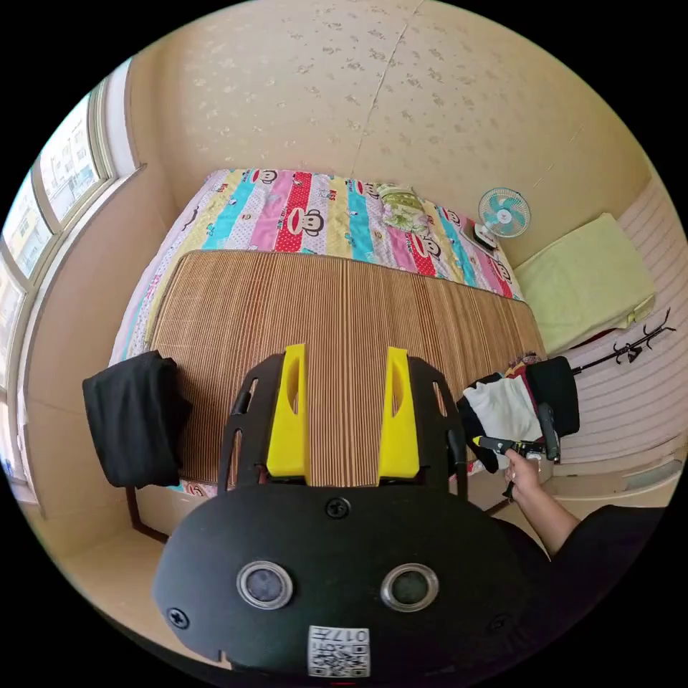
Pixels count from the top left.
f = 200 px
the spot at (438, 237) distance to camera - 101.5 cm
spatial distance the spot at (365, 299) to the spot at (238, 290) - 46.6 cm
lens-to-spot at (382, 251) distance - 86.3 cm
camera range to the spot at (365, 299) - 73.9 cm
the spot at (396, 260) farther than the spot at (319, 478) by - 34.8 cm
the spot at (238, 290) distance to camera - 64.0 cm
the spot at (280, 340) depth value - 62.2 cm
